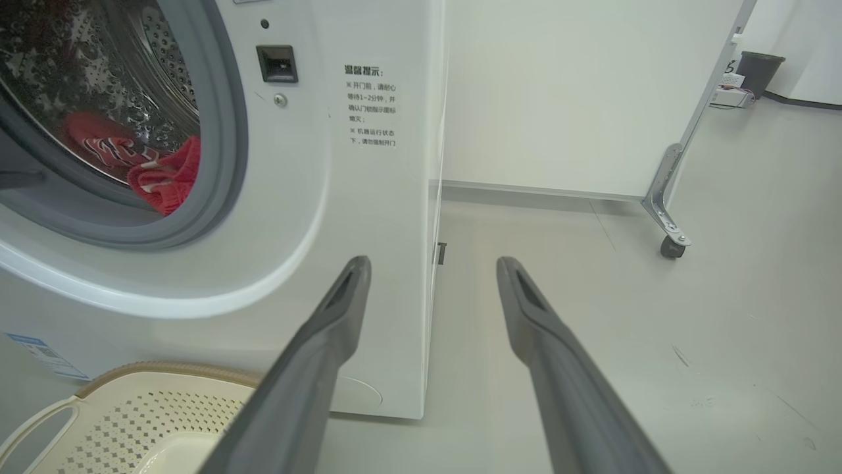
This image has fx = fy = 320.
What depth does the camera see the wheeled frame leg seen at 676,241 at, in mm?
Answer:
About 736 mm from the camera.
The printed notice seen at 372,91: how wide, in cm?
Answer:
Around 3.1 cm across.
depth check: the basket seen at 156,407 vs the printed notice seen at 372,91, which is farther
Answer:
The basket.
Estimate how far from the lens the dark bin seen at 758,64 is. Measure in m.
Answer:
It's about 2.055 m away.
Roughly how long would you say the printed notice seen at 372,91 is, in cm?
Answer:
I'd guess 4.5 cm.
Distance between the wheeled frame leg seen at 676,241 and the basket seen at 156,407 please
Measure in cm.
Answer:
Around 100.7 cm, point to point.
